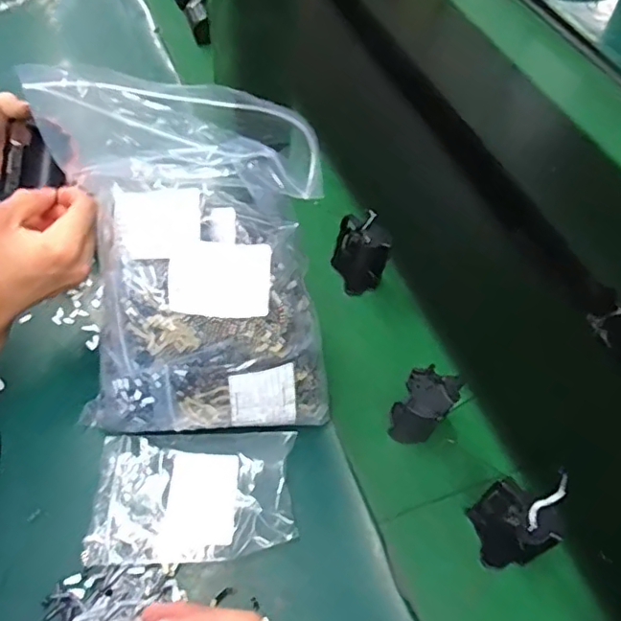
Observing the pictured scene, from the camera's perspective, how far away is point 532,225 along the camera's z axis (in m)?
0.677

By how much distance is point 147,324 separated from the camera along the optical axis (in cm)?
40.5

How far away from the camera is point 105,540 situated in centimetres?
41.3

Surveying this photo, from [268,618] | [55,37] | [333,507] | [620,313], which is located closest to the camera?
[268,618]

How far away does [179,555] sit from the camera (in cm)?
41.1

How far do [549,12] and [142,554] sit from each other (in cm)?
108.2

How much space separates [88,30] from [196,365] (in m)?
0.737

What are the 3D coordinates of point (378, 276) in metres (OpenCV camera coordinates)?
(0.067, -0.034, 0.576)

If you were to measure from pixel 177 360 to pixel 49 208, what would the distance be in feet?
0.554

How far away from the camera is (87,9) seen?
899mm

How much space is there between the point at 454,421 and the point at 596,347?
19.6 cm

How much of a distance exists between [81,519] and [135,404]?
0.302 ft

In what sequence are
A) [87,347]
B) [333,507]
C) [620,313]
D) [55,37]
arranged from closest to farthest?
[333,507], [87,347], [620,313], [55,37]

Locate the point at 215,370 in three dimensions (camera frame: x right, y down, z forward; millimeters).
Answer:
(-67, 42, 410)

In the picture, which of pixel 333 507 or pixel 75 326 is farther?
pixel 75 326

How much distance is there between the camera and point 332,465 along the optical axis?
0.459 metres

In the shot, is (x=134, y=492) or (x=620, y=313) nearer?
(x=134, y=492)

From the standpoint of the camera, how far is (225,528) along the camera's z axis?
1.385ft

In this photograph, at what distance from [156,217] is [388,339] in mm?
254

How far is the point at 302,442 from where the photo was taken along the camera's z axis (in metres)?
0.464

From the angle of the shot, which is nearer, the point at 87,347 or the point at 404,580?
the point at 404,580

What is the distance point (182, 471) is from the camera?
0.449 meters

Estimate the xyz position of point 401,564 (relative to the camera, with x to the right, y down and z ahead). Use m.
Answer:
(0.066, 0.187, 0.425)
